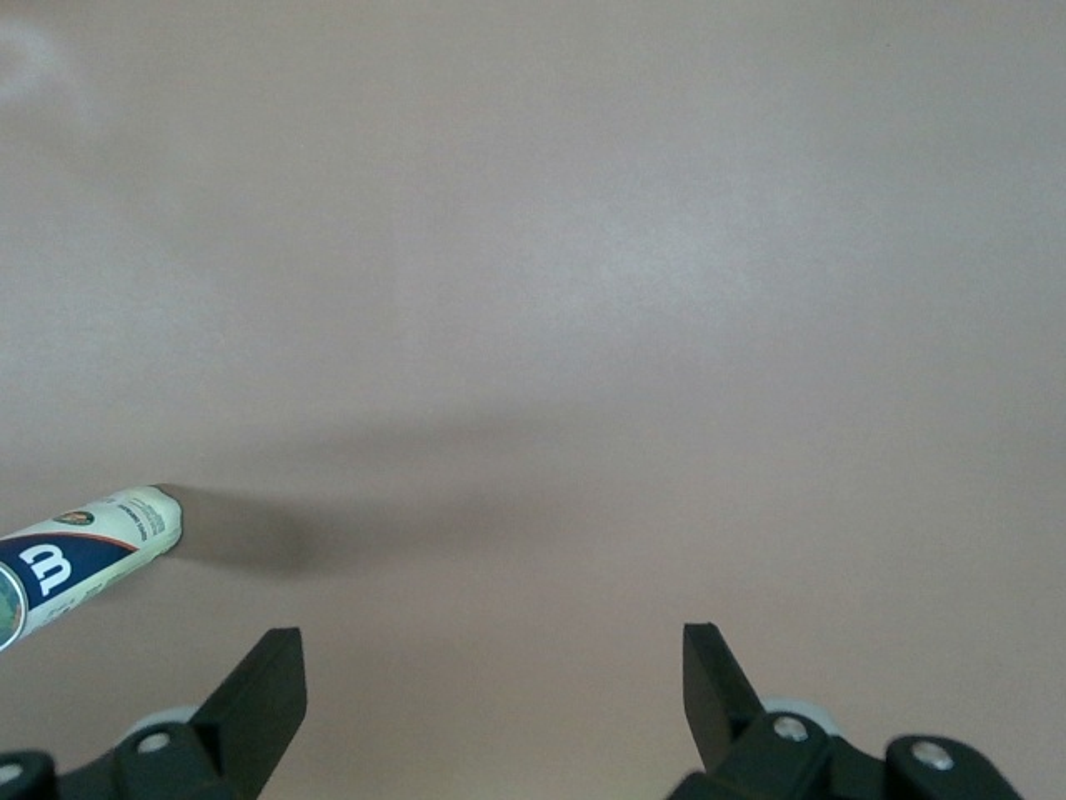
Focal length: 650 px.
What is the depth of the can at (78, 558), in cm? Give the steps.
True size: about 7.1 cm
Opposite edges: (55, 517), (99, 593)
Apparent size = sqrt((99 - 55)^2 + (593 - 517)^2) = 88 px
Distance = focal length * true size / apparent size = 650 * 7.1 / 88 = 52.4 cm
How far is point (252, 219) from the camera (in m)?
0.608
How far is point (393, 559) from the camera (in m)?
0.646
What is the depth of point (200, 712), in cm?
11.5
